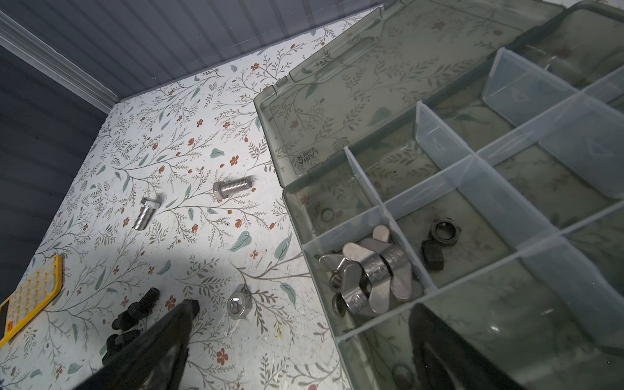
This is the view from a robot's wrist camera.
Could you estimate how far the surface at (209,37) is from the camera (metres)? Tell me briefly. The surface at (209,37) appears at a camera distance of 0.474 meters.
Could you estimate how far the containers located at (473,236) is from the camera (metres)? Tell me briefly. The containers located at (473,236) appears at a camera distance of 0.186 meters.
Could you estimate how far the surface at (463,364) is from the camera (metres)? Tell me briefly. The surface at (463,364) appears at a camera distance of 0.067 meters.
